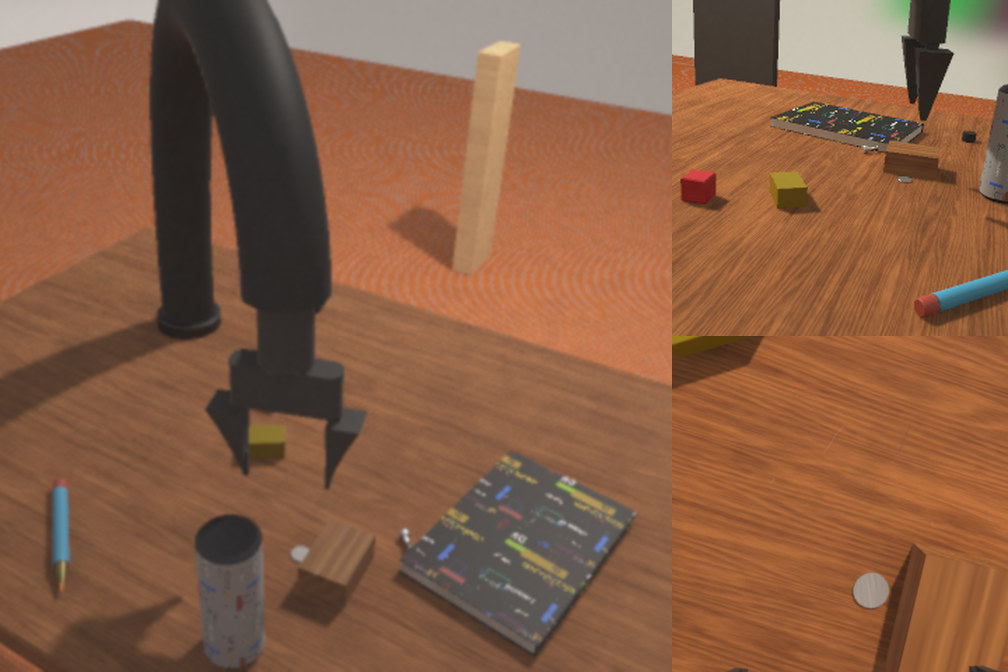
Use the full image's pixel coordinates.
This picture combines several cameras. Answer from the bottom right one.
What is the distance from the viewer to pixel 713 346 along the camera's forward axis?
225 mm

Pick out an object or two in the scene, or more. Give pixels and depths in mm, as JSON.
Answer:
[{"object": "block", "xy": [951, 620], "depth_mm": 217}, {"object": "coin", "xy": [871, 590], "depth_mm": 243}]

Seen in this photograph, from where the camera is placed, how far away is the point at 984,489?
0.24 metres

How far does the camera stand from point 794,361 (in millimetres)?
231

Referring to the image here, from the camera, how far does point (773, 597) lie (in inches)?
9.57

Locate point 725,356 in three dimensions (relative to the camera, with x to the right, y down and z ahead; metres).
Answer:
(-0.058, -0.075, 0.229)

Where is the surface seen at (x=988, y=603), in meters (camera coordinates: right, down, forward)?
(0.071, 0.047, 0.217)

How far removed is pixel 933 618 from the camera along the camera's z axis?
0.711 ft

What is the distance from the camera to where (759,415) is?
0.765 feet

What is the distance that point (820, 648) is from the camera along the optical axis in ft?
0.81

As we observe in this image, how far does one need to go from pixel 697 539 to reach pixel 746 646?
0.208 ft

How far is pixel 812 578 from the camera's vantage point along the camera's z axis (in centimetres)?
24.3

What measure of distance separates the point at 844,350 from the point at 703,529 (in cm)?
11.8

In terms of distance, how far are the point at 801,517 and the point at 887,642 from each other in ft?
0.27
